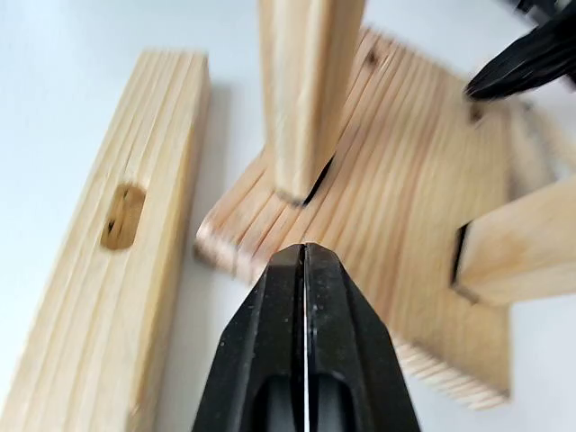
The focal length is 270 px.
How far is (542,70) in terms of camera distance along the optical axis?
0.548 feet

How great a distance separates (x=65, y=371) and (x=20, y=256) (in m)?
0.067

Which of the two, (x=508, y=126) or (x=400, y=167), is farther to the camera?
(x=508, y=126)

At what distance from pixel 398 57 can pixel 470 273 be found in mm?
169

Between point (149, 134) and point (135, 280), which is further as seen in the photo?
point (149, 134)

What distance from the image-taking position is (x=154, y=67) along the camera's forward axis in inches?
6.20

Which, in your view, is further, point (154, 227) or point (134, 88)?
point (134, 88)

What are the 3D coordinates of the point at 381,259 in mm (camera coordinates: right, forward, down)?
(40, 129, 12)

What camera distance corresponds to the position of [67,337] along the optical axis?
0.089m

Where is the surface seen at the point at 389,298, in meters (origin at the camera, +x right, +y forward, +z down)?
(0.041, 0.122, 0.029)

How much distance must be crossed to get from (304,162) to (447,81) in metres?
0.170

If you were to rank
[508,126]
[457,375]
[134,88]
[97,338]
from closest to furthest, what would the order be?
[97,338]
[457,375]
[134,88]
[508,126]

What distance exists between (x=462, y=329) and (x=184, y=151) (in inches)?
6.04

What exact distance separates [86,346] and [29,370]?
1.6cm

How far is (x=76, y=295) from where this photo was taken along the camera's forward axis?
9.6cm

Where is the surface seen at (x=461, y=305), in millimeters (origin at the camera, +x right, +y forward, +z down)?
(76, 127, 33)

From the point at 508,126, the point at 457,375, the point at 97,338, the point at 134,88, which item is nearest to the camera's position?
the point at 97,338

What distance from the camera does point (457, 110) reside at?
0.649 ft

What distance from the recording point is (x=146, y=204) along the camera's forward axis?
11.8 cm

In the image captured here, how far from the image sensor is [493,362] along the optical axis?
4.66 inches

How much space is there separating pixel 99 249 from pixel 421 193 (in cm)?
15.7

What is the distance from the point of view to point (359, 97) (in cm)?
17.7

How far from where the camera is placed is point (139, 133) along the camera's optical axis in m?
0.135
